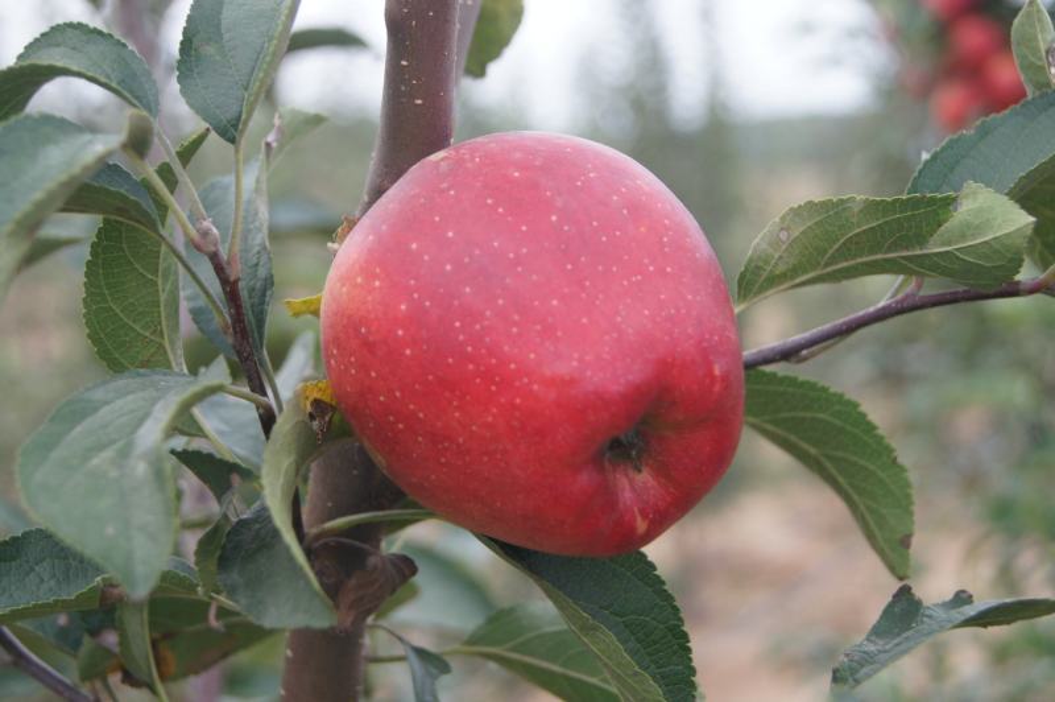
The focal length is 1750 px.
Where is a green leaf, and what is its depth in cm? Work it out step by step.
Position in the image: (888, 242)
Endpoints: (748, 255), (1030, 228)
Span in pixels = √((1030 − 748)² + (255 − 228)²) = 283 px
Real span ≈ 5.7 cm
Distance = focal length × real span / span in pixels = 1750 × 5.7 / 283 = 35.2 cm
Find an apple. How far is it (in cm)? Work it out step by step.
Position in the image: (536, 342)
Endpoints: (385, 195), (694, 504)
Span in pixels = √((694 − 385)² + (504 − 195)²) = 437 px
Real span ≈ 7.8 cm
Distance = focal length × real span / span in pixels = 1750 × 7.8 / 437 = 31.2 cm
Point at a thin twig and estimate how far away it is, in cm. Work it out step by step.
Position in the image: (241, 335)
Endpoints: (207, 222), (268, 436)
Span in pixels = √((268 − 207)² + (436 − 222)²) = 223 px
Real span ≈ 4.1 cm
Distance = focal length × real span / span in pixels = 1750 × 4.1 / 223 = 32.2 cm
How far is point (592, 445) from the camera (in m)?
0.311
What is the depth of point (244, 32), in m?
0.334
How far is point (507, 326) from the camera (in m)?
0.308
